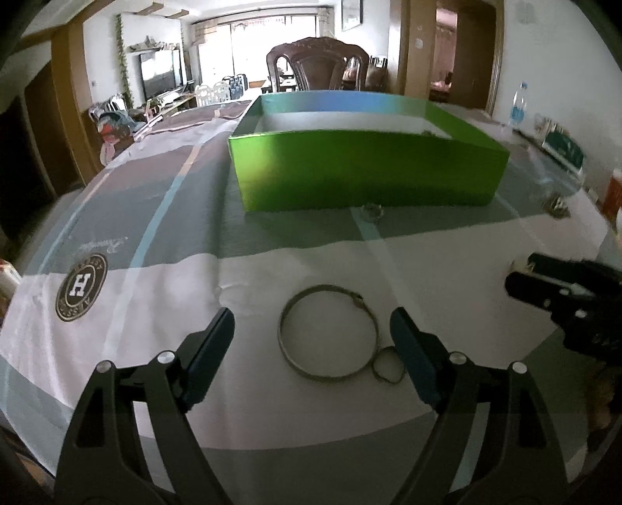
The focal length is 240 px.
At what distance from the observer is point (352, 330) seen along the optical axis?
0.132 meters

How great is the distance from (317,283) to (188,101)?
16.701ft

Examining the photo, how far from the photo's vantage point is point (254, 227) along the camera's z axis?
197mm

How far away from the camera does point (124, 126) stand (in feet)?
6.126

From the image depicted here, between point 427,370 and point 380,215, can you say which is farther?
point 380,215

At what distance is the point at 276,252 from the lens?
0.176 metres

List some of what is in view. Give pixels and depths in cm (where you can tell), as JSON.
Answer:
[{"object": "green box", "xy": [365, 171], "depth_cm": 18.8}, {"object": "worktop", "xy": [272, 436], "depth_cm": 8.9}, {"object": "cloth", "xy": [127, 217], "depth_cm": 21.6}, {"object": "small ring", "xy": [372, 212]}, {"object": "round badge", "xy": [81, 288]}, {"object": "bangle", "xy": [327, 333]}]

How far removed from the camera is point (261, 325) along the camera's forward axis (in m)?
0.135

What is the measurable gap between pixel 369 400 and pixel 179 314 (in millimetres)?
127

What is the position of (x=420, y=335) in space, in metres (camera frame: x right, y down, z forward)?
(0.043, 0.035, 0.083)

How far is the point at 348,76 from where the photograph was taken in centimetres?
263.4

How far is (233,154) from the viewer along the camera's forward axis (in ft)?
0.551

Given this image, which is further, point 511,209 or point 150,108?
point 150,108

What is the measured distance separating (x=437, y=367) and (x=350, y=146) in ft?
0.520

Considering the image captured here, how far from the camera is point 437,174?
0.192 meters

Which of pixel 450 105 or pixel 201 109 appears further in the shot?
pixel 450 105

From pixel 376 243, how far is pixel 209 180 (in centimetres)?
19.7

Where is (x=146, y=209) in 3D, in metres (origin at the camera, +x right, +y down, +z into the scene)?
(-0.189, -0.042, 0.224)
